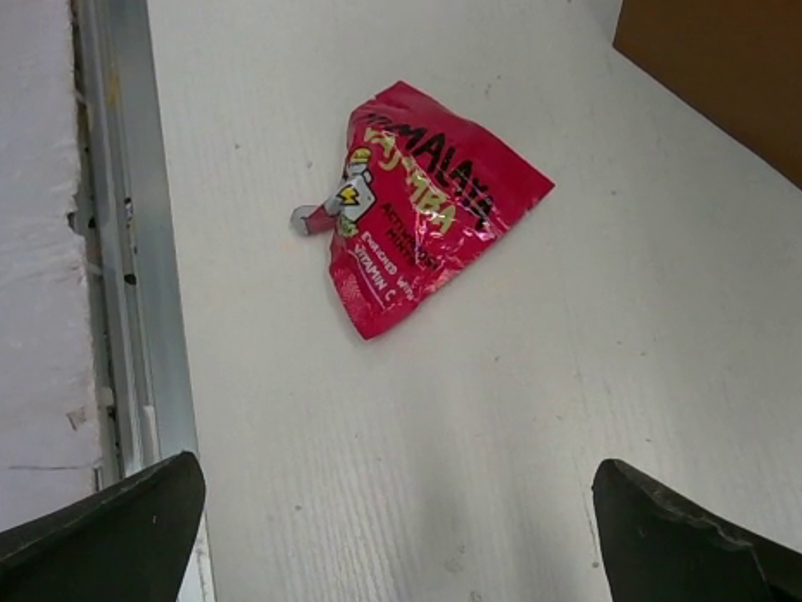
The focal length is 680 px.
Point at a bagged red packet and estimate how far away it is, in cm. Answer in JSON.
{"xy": [430, 190], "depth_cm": 28.1}
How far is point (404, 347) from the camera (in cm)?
28.6
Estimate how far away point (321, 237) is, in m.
0.300
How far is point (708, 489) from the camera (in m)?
0.258
